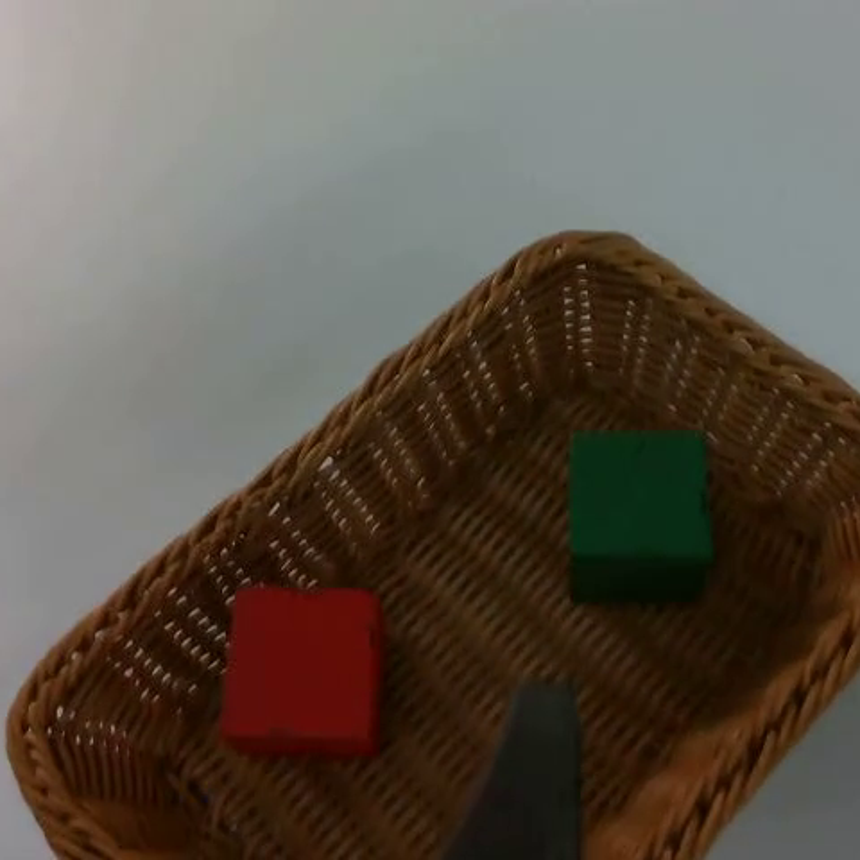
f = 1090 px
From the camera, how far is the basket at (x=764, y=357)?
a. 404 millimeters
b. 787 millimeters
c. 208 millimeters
a.

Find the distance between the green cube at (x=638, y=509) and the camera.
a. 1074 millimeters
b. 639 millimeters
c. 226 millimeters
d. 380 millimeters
d.

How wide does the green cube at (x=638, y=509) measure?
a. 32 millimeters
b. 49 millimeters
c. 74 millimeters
b.

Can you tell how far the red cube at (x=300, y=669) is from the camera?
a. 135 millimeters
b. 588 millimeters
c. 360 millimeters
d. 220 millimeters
c.

